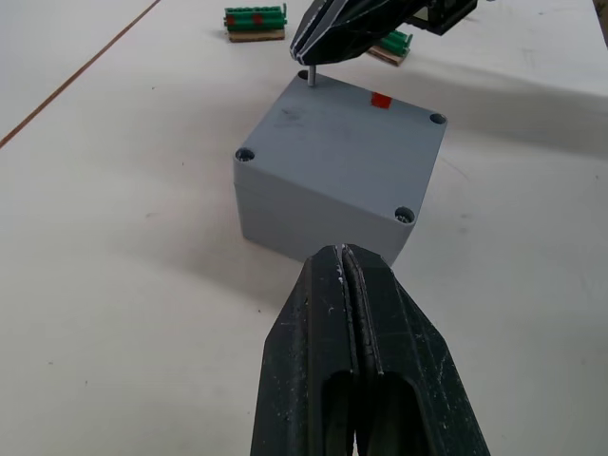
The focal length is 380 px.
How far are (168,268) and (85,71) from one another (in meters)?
0.17

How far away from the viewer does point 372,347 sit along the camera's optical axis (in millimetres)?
61

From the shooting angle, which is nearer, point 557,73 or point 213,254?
point 213,254

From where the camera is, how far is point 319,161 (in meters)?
0.15

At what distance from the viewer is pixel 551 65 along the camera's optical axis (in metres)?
0.31

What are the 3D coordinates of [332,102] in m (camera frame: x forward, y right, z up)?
(0.172, 0.013, 0.057)

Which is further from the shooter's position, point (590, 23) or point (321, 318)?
point (590, 23)

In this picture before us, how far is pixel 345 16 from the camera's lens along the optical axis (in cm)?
16.1

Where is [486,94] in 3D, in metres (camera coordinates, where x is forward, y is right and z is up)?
(0.278, 0.137, 0.099)

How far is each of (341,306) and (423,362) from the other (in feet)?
0.06

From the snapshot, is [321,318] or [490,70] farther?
[490,70]

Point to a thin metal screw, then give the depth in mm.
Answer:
(311, 78), 176 mm

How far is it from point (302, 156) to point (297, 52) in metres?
0.06

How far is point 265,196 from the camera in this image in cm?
15.5

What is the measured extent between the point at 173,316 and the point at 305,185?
8.7cm

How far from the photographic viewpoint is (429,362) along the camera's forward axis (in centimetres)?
6.1

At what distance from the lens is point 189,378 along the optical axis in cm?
15.5

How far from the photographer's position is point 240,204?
167 millimetres
